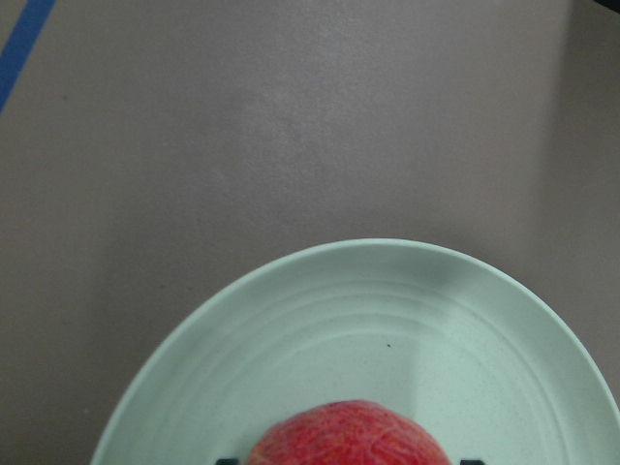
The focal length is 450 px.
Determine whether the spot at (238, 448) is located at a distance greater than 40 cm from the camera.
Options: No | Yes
No
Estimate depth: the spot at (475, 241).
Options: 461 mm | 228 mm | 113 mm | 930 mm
228 mm
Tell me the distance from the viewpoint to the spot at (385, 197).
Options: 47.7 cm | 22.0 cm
22.0 cm
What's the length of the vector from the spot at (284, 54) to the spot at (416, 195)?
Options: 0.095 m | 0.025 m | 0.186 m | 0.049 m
0.095 m
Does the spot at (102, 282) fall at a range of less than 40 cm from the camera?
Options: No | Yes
Yes
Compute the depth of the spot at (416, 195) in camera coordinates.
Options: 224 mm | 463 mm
224 mm
